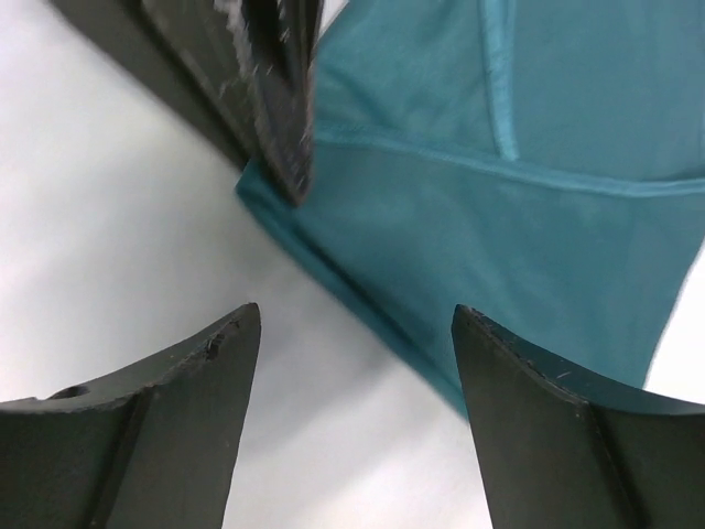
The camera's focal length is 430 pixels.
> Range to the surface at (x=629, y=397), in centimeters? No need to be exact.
about 7 centimeters
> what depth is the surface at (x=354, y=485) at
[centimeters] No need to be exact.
about 19 centimeters
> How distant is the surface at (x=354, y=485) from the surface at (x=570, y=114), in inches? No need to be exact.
about 9 inches
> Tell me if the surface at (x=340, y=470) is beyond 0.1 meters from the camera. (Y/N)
Y
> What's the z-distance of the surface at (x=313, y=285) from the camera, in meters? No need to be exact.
about 0.18 meters
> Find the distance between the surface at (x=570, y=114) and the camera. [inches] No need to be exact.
about 9 inches
